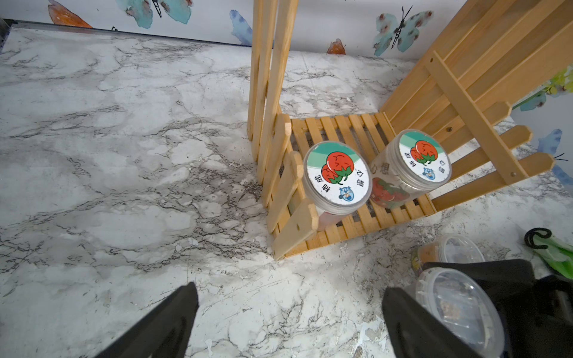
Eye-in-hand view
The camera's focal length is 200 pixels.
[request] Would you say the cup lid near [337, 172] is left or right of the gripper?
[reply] right
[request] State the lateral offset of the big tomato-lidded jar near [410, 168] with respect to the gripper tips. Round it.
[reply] right by 15 cm
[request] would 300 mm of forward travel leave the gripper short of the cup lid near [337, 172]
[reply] no
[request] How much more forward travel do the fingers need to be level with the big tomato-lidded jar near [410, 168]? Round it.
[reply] about 17 cm
